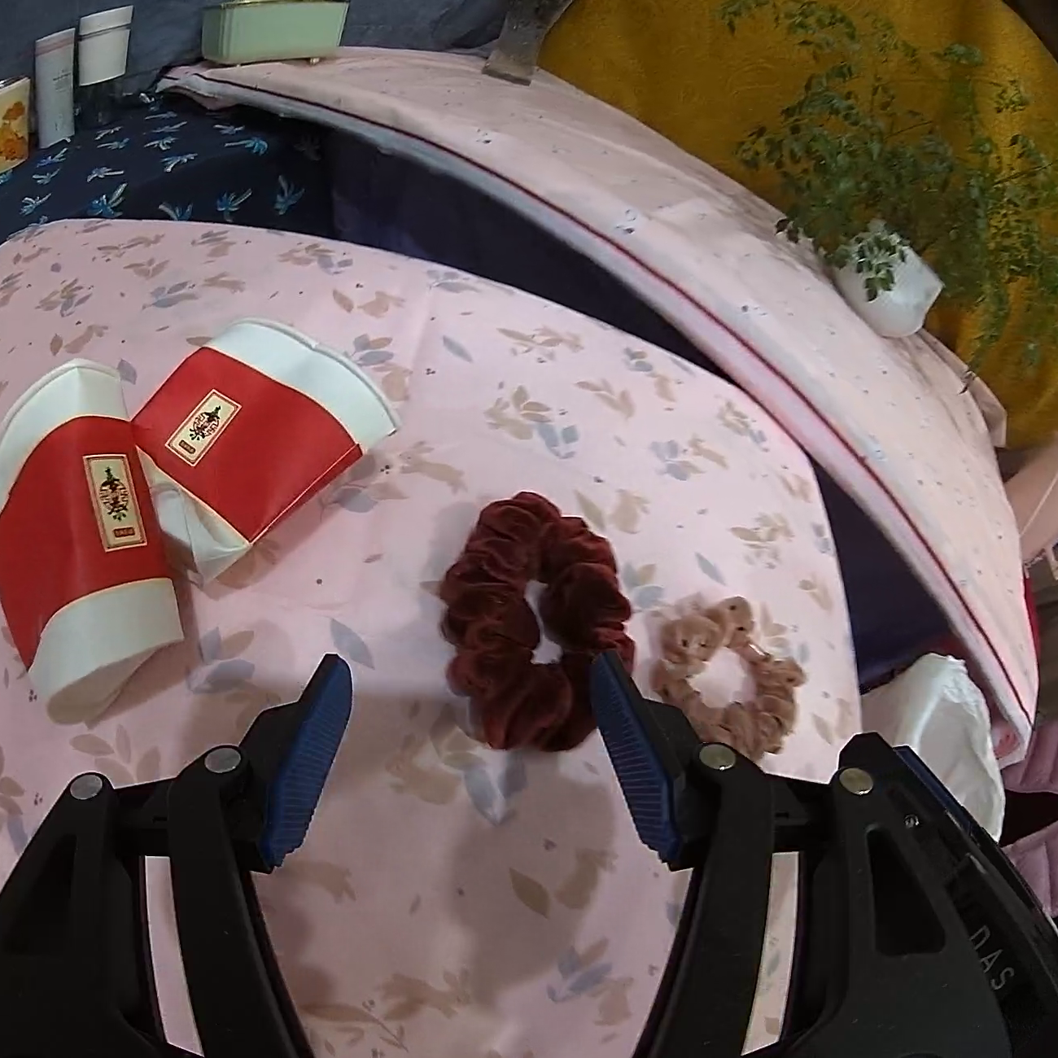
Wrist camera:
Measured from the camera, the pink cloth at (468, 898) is 5.0 in away.
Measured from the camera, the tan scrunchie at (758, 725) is 6.7 in away.
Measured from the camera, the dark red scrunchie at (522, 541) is 6.6 in away.
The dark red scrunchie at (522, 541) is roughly 2.5 in across.
